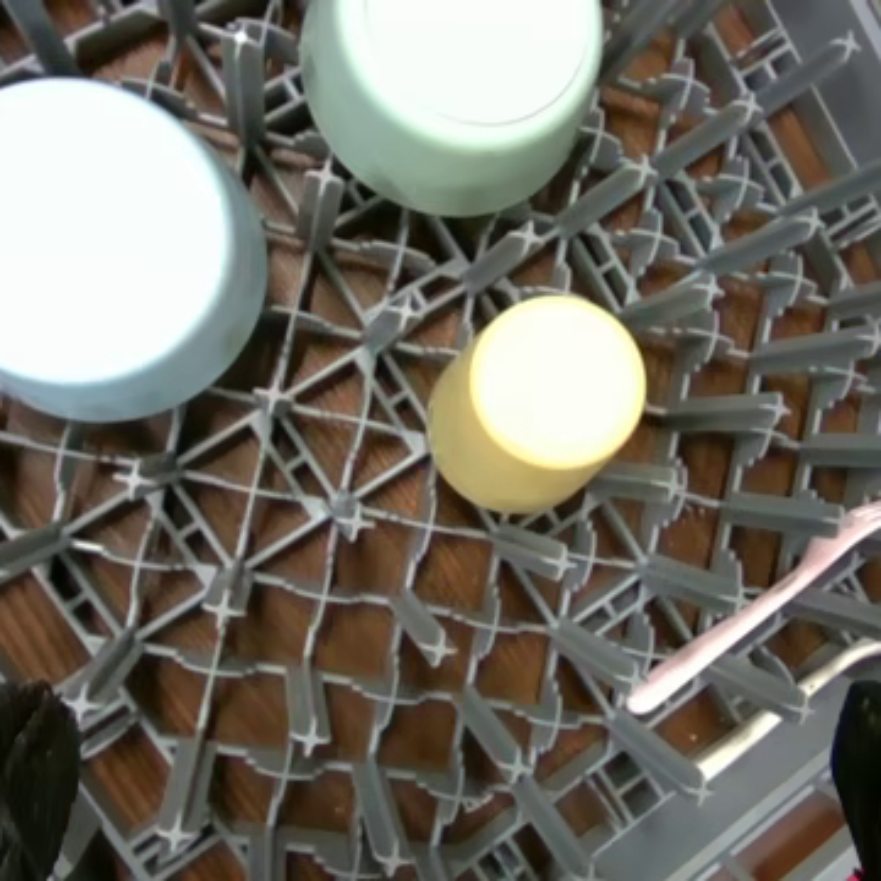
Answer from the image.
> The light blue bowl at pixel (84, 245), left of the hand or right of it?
Left for the light blue bowl at pixel (84, 245).
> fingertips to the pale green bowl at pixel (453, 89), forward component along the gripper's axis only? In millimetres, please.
Estimated 229 mm.
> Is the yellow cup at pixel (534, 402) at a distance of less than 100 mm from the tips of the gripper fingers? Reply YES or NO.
NO
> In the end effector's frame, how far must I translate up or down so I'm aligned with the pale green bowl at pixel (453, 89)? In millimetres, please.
Go 62 mm up.
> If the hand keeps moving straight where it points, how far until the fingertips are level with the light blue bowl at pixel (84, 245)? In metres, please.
Looks like 0.178 m.
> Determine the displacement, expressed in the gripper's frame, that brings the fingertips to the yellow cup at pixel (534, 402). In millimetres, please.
You'd move 25 mm right, 27 mm down and 162 mm forward.
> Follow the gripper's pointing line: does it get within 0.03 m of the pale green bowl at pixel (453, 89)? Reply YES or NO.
NO
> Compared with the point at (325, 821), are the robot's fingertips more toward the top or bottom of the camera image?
The robot's fingertips are nearer the top of the camera image than the point at (325, 821).
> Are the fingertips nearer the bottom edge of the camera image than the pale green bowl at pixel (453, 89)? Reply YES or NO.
YES.
